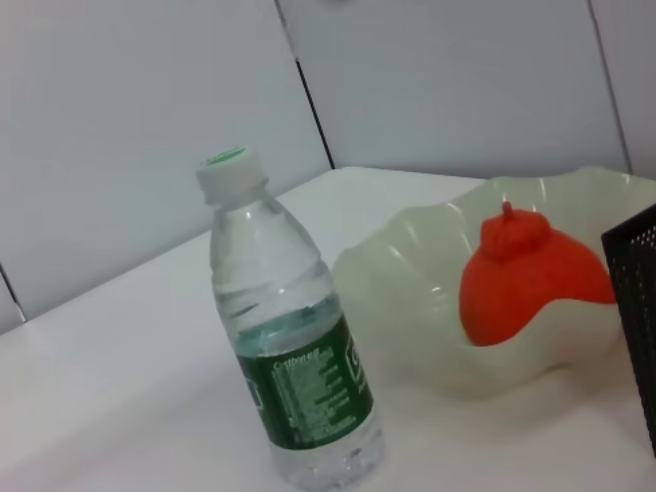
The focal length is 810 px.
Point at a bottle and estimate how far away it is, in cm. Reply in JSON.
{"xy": [276, 296], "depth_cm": 38.5}
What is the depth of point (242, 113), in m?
0.94
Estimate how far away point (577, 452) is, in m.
0.38
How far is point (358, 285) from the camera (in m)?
0.54
